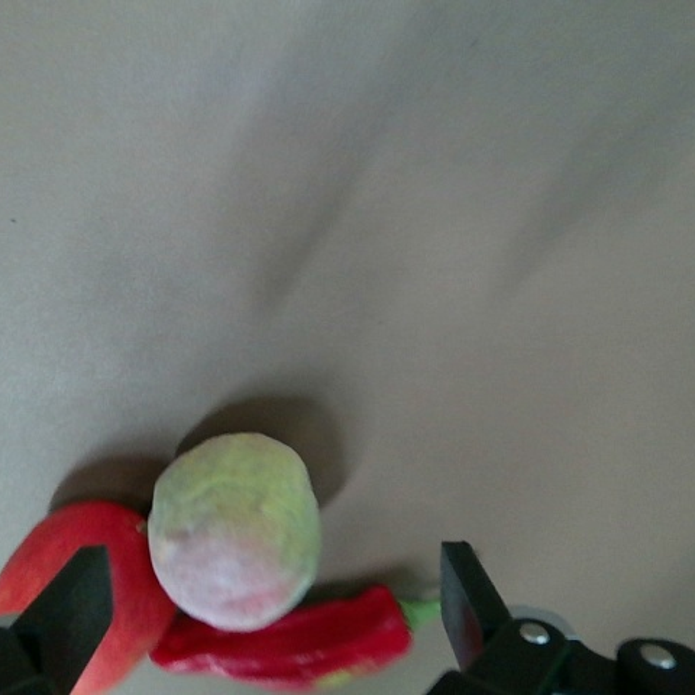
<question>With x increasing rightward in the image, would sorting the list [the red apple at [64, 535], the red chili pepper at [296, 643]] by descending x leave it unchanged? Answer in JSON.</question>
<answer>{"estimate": "no"}</answer>
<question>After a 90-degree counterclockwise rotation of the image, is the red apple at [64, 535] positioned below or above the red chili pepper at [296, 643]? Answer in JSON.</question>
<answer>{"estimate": "below"}</answer>
